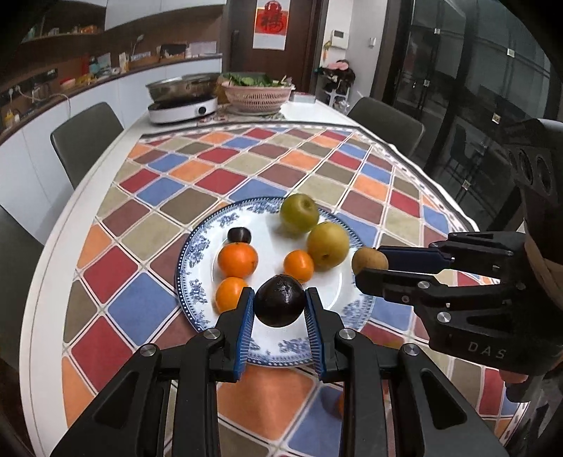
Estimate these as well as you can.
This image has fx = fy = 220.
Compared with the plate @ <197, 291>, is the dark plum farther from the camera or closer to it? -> Closer
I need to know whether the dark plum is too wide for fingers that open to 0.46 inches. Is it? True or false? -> True
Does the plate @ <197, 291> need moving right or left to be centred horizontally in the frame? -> Right
